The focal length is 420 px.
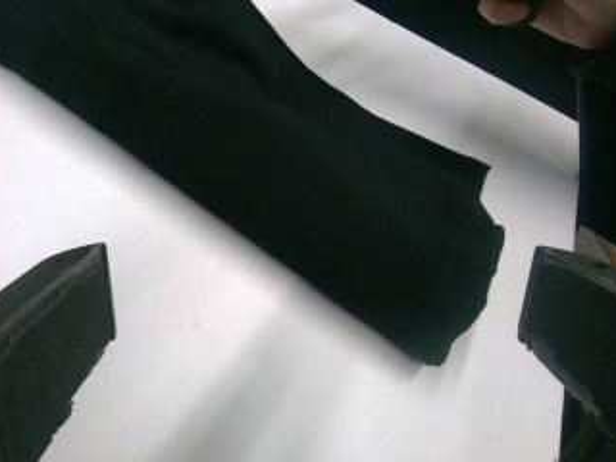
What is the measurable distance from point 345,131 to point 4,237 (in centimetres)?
22.3

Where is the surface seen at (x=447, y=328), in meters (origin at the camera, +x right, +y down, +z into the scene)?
(0.068, 0.048, 0.209)

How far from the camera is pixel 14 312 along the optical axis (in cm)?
5.8

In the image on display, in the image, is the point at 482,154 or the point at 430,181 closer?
the point at 430,181

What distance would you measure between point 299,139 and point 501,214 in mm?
175

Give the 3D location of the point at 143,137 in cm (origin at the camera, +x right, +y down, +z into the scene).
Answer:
(-9.0, -5.1, 22.1)

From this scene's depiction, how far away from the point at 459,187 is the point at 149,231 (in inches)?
8.76

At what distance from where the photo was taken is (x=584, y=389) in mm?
79

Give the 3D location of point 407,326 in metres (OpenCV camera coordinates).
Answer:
(0.048, 0.047, 0.208)

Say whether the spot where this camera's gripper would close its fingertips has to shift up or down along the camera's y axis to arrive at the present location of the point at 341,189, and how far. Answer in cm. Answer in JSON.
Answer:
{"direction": "up", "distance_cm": 3.0}

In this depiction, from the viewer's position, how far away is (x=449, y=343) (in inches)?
8.25

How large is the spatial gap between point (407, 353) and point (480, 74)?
38.7cm

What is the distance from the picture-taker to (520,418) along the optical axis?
21.0cm

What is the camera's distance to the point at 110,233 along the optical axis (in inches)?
7.64

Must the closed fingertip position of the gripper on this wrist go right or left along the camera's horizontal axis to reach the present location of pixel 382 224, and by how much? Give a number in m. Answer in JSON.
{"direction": "right", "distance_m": 0.036}

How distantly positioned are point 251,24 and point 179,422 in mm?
268

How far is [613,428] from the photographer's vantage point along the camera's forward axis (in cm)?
7.3

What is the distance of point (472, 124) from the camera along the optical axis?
39.4 cm

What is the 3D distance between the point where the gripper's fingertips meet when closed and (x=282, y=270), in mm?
104

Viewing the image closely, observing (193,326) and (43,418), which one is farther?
(193,326)

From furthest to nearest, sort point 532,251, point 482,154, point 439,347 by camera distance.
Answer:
point 482,154
point 532,251
point 439,347

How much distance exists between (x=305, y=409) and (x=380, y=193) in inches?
4.93

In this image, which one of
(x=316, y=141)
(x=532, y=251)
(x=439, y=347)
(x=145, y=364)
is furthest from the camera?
(x=532, y=251)

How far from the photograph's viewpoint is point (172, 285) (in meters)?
0.188

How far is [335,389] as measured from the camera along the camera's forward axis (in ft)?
0.605

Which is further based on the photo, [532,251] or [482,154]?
[482,154]

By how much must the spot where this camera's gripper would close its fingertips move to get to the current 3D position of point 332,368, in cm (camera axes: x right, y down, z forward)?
(0.9, 5.5, 7.6)
